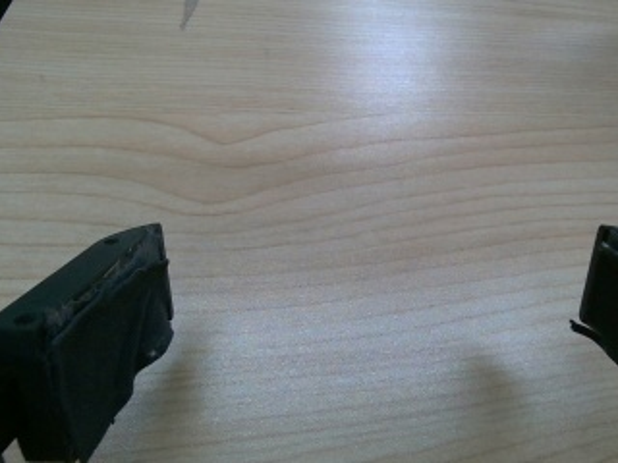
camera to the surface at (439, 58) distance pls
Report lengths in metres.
0.178 m
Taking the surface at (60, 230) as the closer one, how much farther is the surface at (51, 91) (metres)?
0.031 m
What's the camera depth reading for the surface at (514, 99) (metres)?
0.165 m
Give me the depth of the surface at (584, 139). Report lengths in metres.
0.155 m
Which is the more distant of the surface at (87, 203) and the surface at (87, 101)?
the surface at (87, 101)
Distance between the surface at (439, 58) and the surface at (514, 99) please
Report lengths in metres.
0.036 m
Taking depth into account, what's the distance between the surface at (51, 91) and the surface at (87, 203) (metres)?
0.054 m
